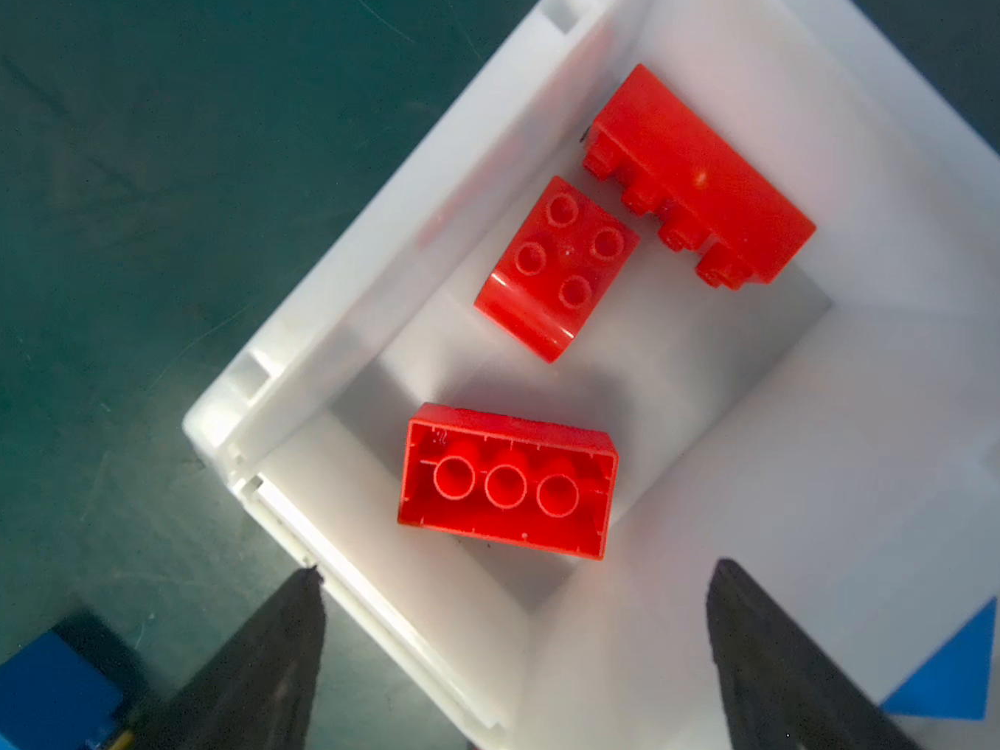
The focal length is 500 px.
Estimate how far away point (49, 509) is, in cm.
18.9
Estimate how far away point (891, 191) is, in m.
0.110
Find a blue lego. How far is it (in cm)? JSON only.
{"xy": [26, 728], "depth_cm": 16.7}
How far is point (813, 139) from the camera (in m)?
0.115
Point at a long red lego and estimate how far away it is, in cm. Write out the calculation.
Location: (508, 480)
Opposite edges: (405, 463), (611, 497)
Apparent size = sqrt((611 - 405)**2 + (497 - 463)**2) = 209 px
True size ~ 6.3 cm
Depth = focal length * true size / apparent size = 500 * 6.3 / 209 = 15.1 cm
